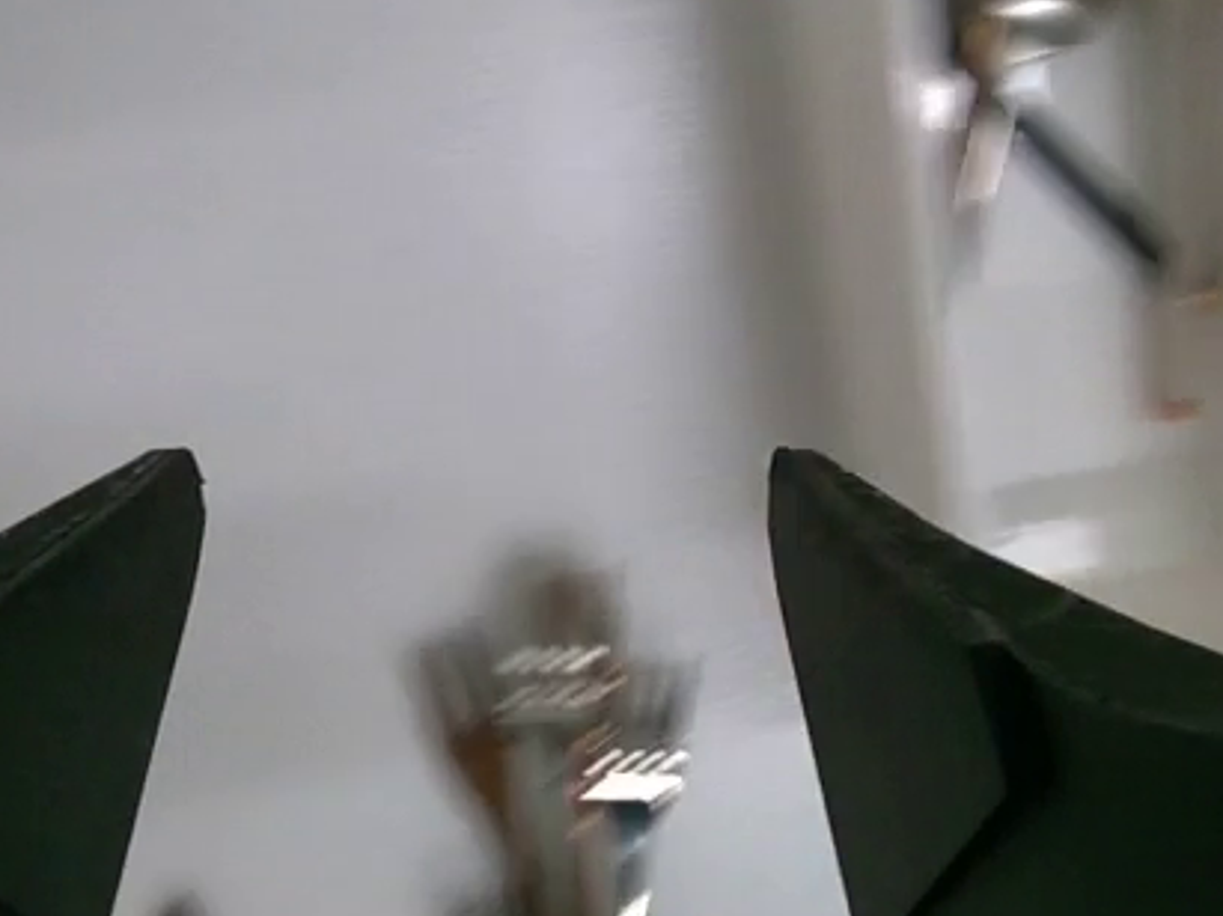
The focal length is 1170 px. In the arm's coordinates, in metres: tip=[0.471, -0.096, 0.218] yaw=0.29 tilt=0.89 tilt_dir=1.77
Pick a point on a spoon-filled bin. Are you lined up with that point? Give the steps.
Spoon-filled bin: at (1111, 63)
Going straight down, the gripper lands at: (433, 396)
Error right in the image ≈ 0.212 m
Error up in the image ≈ 0.103 m
Image right, in the arm's axes = (cos(yaw), sin(yaw)) = (cos(0.29), sin(0.29)) = (0.958, 0.286)
Image up, in the arm's axes = (-sin(yaw), cos(yaw)) = (-0.286, 0.958)
Move = error right · image right + error up · image up = 0.212 · (0.958, 0.286) + 0.103 · (-0.286, 0.958) = (0.174, 0.159) m
Goal = tip + move = (0.471, -0.096) + (0.174, 0.159) = (0.645, 0.063) m
Length of the move = √(0.174² + 0.159²) = 0.236 m
Lined up (within 0.02 m)? 0.236 ≥ 0.02, so no
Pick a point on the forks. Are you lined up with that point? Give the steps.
Forks: at (560, 807)
Going straight down, the gripper lands at: (433, 396)
Error right in the image ≈ 0.038 m
Error up in the image ≈ -0.127 m
Image right, in the arm's axes = (cos(yaw), sin(yaw)) = (cos(0.29), sin(0.29)) = (0.958, 0.286)
Image up, in the arm's axes = (-sin(yaw), cos(yaw)) = (-0.286, 0.958)
Move = error right · image right + error up · image up = 0.038 · (0.958, 0.286) + (-0.127) · (-0.286, 0.958) = (0.073, -0.111) m
Goal = tip + move = (0.471, -0.096) + (0.073, -0.111) = (0.544, -0.207) m
Length of the move = √(0.073² + (-0.111)²) = 0.133 m
Lined up (within 0.02 m)? 0.133 ≥ 0.02, so no
